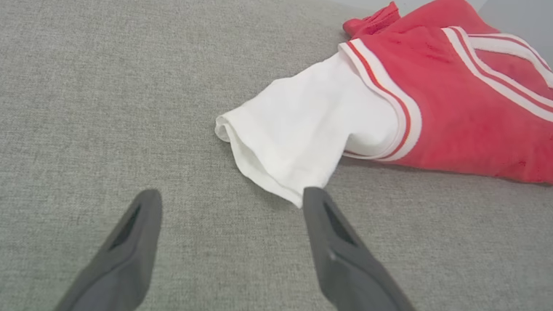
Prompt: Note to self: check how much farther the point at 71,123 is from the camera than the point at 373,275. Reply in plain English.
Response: 11.0 centimeters behind.

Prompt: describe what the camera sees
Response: A crumpled red and white garment with striped trim lies on a gray surface, with two dark gripper fingers at the bottom of the view.

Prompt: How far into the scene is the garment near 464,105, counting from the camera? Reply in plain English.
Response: That's 23.6 centimeters.

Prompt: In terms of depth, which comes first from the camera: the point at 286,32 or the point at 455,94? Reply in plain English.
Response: The point at 455,94, it seems.

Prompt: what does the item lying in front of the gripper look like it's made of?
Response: It looks like soft fabric.

